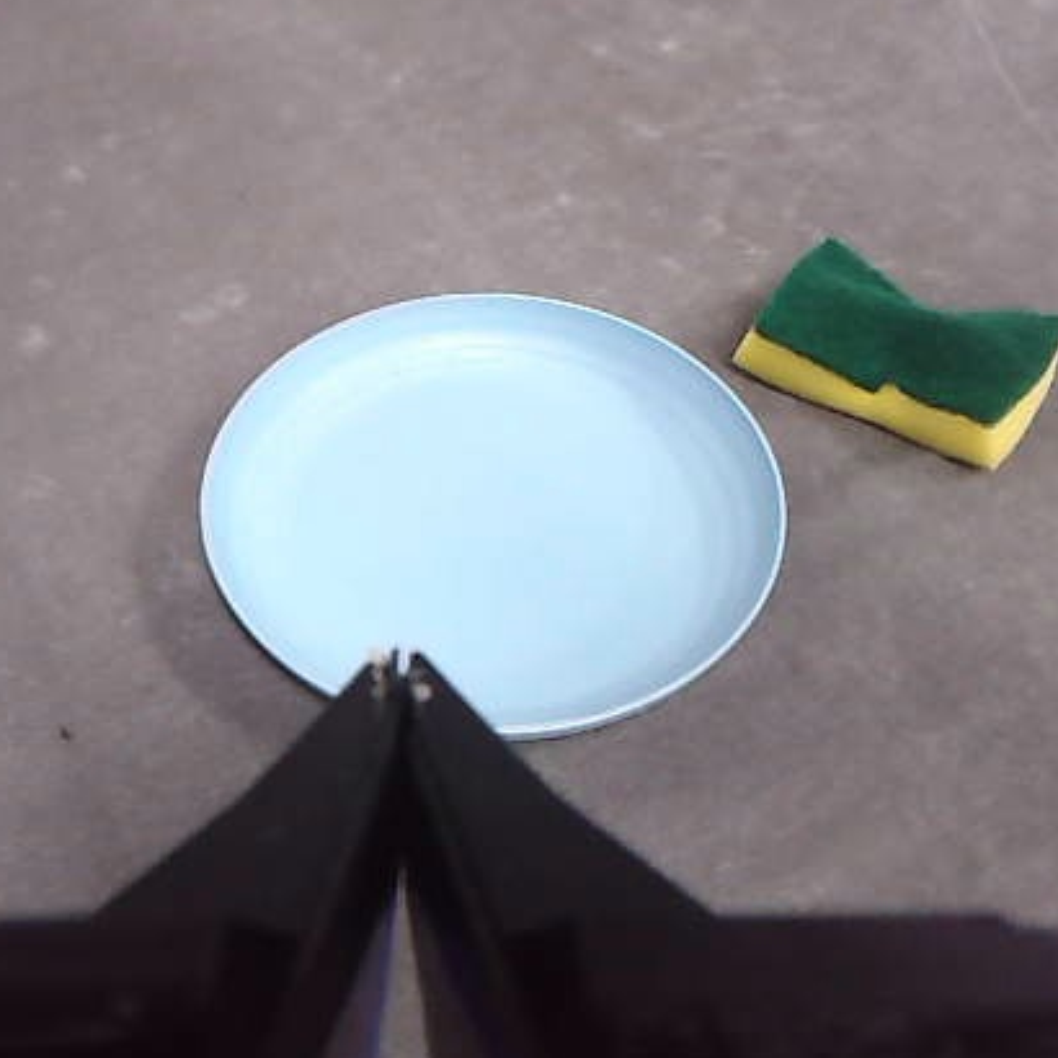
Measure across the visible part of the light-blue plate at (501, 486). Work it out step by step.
Physical span ~ 19.9 cm
Opposite edges: (215, 442), (772, 575)
Span in the image = sqrt((772 - 215)**2 + (575 - 442)**2) = 573 px
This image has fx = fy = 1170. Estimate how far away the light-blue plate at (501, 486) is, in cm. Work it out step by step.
Distance from the camera = focal length * physical span / span in the image = 1170 * 19.9 / 573 = 40.6 cm
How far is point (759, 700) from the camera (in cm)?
37.2
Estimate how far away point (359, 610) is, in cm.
39.5
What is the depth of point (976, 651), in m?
0.384
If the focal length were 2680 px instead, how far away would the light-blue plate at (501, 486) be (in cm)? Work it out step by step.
Distance from the camera = focal length * physical span / span in the image = 2680 * 19.9 / 573 = 93.1 cm
